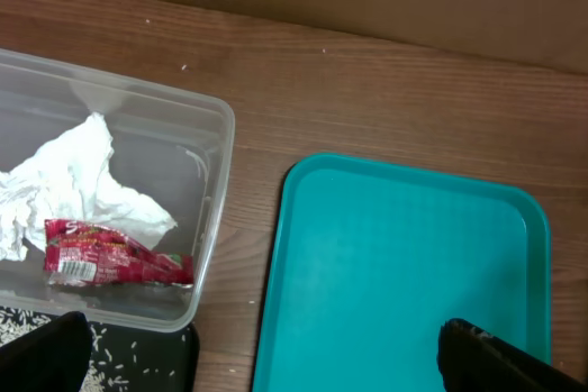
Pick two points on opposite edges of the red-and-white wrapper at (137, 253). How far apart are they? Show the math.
Real size ≈ 12.4 cm
Opposite edges: (47, 252), (188, 255)
Size in pixels = √((188 − 47)² + (255 − 252)²) = 141 px
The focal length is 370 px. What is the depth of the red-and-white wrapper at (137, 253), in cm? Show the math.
Depth = focal length × real size ÷ size in pixels = 370 × 12.4 ÷ 141 = 32.5 cm
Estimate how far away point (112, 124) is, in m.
0.37
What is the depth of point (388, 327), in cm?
37.6
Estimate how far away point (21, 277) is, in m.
0.34
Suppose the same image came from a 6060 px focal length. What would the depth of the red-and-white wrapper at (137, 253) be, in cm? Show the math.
Depth = focal length × real size ÷ size in pixels = 6060 × 12.4 ÷ 141 = 532.9 cm
